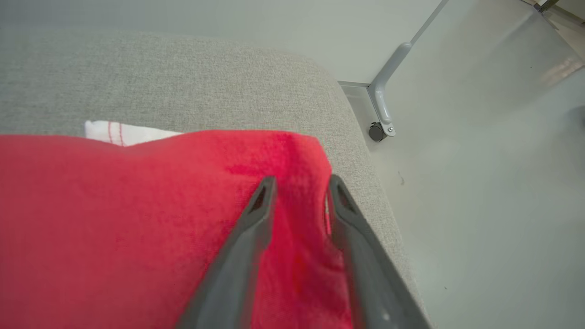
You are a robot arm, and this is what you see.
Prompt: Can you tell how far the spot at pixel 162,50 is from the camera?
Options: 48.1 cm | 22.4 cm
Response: 22.4 cm

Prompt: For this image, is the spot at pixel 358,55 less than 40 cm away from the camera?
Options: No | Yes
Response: No

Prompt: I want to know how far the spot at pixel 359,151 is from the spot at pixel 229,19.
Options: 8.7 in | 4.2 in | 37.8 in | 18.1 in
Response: 18.1 in

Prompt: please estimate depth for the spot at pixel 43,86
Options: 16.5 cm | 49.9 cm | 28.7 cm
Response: 16.5 cm

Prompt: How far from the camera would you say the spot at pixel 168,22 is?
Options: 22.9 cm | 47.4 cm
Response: 47.4 cm

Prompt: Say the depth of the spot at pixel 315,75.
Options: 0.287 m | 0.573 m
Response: 0.287 m

